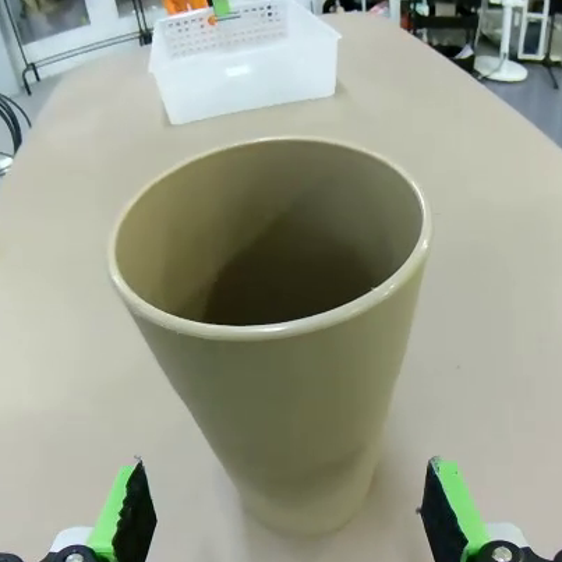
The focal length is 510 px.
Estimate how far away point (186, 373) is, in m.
0.12
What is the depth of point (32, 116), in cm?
280.5
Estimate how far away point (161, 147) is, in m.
0.50
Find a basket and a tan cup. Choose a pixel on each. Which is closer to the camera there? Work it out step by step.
Basket: at (269, 55), depth ≈ 49.1 cm
Tan cup: at (267, 261), depth ≈ 18.0 cm
Compare the depths: 18.0 < 49.1
Answer: tan cup
